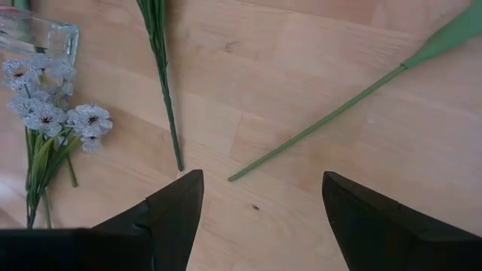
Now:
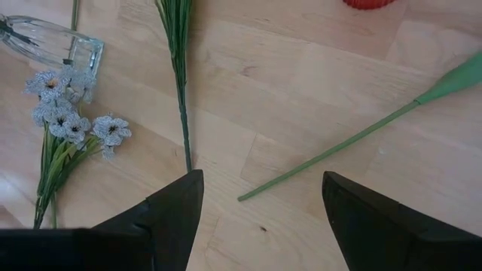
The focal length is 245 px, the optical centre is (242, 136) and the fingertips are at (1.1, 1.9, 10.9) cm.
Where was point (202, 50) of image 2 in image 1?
[181, 28]
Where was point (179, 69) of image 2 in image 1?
[159, 50]
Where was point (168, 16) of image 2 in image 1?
out of view
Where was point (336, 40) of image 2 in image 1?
[319, 7]
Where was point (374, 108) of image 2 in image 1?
[361, 76]
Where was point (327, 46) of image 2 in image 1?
[311, 14]
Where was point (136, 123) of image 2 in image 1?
[120, 110]
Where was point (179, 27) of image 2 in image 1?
[155, 5]
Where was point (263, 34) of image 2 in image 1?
[243, 6]
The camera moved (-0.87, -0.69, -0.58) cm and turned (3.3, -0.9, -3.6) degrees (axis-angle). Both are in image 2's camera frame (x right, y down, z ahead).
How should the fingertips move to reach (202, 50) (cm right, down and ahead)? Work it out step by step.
Same point in image 1: (181, 28)
Lens distortion: small
Corrected for the turn = (181, 28) rotated by (-3.3, 0.9, 3.6) degrees = (193, 41)
Disparity in x = 193 - 202 = -9 px, too small to triangulate
Depth: about 26.2 cm
Right of the camera = (x - centre x) * depth / focal length = (202 - 242) * 26.2 / 245 = -4.3 cm
Down from the camera = (y - centre y) * depth / focal length = (50 - 136) * 26.2 / 245 = -9.2 cm
Offset = (right, down, depth) - fingertips = (-4.3, -9.2, 26.2) - (1.1, 1.9, 10.9) = (-5.4, -11.1, 15.3) cm
If I closed now, would that point be between the fingertips? no
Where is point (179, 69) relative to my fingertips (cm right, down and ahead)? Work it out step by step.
Same point in image 1: (159, 50)
Lens distortion: small
Corrected for the turn = (159, 50) rotated by (-3.3, 0.9, 3.6) degrees = (170, 61)
Disparity in x = 170 - 179 = -9 px, too small to triangulate
Depth: about 26.1 cm
Right of the camera = (x - centre x) * depth / focal length = (179 - 242) * 26.1 / 245 = -6.7 cm
Down from the camera = (y - centre y) * depth / focal length = (69 - 136) * 26.1 / 245 = -7.1 cm
Offset = (right, down, depth) - fingertips = (-6.7, -7.1, 26.1) - (1.1, 1.9, 10.9) = (-7.8, -9.0, 15.2) cm
If I closed now, would that point be between the fingertips? no
